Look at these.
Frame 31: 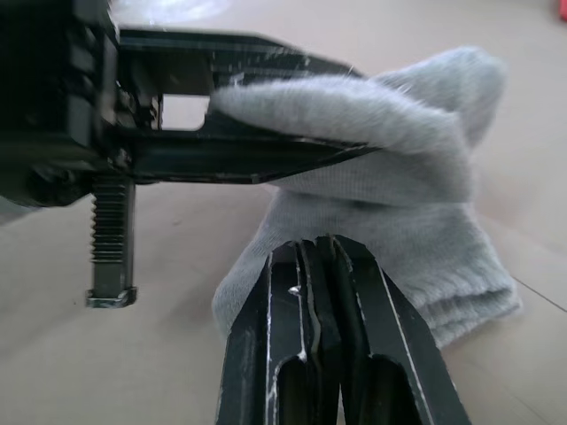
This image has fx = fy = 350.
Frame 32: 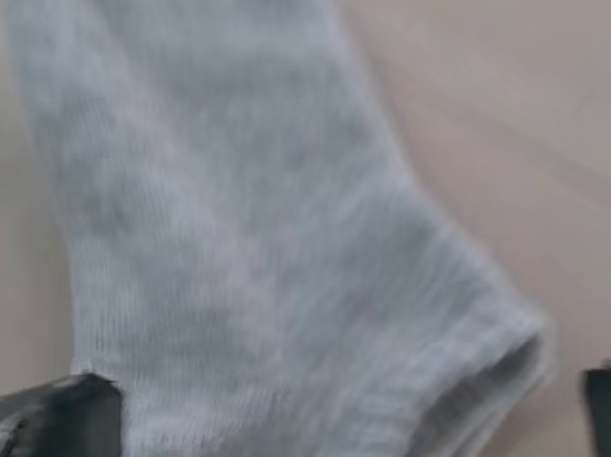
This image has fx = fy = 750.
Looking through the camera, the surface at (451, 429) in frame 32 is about 5.0 inches away.
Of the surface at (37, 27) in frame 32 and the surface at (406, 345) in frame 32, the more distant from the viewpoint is the surface at (37, 27) in frame 32.
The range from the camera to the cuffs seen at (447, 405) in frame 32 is 5.2 inches.
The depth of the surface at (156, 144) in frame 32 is 7.1 inches.
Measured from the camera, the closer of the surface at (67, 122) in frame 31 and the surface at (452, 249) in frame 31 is the surface at (67, 122) in frame 31.
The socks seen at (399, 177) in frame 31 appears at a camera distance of 4.0 inches.
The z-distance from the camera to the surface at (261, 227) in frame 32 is 6.7 inches.
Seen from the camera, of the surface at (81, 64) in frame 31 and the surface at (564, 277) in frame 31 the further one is the surface at (564, 277) in frame 31.
